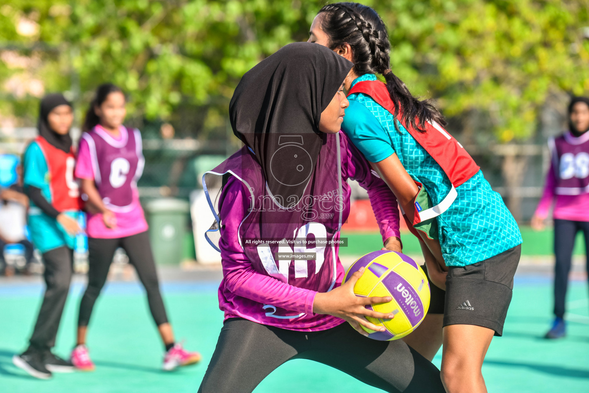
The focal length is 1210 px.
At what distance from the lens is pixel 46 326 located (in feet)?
34.2

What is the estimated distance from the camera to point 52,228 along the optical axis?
10.9m

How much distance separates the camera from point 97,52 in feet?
72.5

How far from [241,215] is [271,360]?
2.06 ft

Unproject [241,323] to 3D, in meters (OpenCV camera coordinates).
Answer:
(-0.22, 0.52, 4.95)

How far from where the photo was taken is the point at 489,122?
2534 cm

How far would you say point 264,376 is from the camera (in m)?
4.95

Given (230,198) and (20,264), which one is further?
(20,264)

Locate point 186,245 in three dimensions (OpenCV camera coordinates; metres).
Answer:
(-2.08, 0.94, 23.33)

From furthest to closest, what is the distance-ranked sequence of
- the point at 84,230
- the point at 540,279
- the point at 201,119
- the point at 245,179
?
the point at 201,119
the point at 540,279
the point at 84,230
the point at 245,179

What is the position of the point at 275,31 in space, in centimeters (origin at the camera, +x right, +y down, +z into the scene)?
(-37, -316, 2316)

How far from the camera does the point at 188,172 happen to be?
23453 mm

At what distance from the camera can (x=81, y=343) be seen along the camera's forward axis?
10602 mm

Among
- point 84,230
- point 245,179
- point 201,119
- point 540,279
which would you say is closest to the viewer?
point 245,179

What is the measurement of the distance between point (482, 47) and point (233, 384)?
2062 cm

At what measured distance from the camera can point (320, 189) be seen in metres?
4.95

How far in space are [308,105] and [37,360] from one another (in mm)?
6457

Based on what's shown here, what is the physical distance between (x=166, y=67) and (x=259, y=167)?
18175 mm

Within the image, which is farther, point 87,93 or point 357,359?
point 87,93

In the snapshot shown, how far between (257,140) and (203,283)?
49.8 ft

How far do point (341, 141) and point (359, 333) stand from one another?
0.82 meters

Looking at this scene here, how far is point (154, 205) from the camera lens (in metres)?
22.4

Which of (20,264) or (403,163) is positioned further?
(20,264)
